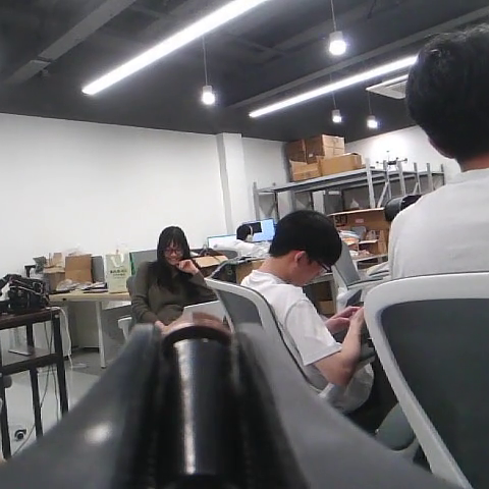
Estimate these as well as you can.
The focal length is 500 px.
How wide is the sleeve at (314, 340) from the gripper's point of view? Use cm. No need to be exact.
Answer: That'd be about 12 centimetres.
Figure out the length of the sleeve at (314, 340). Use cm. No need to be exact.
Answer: 20 centimetres.
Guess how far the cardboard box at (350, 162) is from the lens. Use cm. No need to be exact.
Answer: I'd say 709 centimetres.
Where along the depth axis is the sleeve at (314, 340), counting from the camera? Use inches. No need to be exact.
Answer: 65 inches from the camera.
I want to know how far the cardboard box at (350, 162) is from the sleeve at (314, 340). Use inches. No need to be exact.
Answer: About 230 inches apart.
